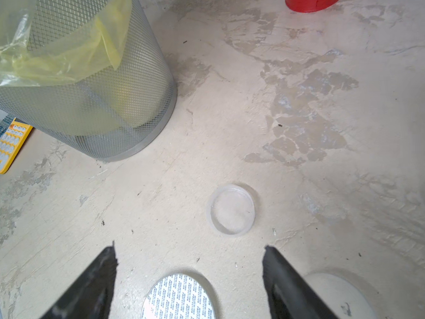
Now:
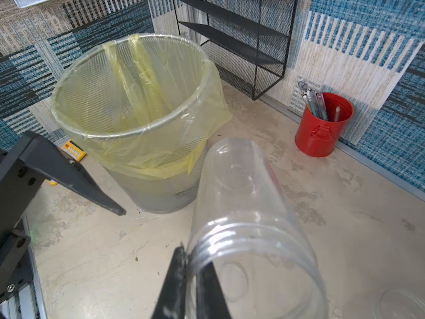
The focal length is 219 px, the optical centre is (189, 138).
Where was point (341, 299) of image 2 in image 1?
[414, 177]
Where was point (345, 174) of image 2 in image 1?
[371, 11]
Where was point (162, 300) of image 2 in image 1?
on the gripper
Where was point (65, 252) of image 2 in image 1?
[20, 243]
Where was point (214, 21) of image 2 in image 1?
out of view
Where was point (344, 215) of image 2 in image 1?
[385, 61]
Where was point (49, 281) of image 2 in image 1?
[5, 284]
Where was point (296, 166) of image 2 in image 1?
[295, 32]
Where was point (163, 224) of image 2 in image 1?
[131, 169]
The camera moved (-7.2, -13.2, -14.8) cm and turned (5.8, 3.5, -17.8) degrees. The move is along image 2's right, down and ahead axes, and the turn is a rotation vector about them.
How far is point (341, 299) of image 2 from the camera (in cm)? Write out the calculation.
In image 1: (414, 177)
Lens distortion: small, but non-square pixels can throw off triangulation
Estimated depth ≈ 36.9 cm
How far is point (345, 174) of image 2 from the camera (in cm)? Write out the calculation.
In image 1: (371, 11)
Lens distortion: small, but non-square pixels can throw off triangulation
Estimated depth ≈ 50.4 cm
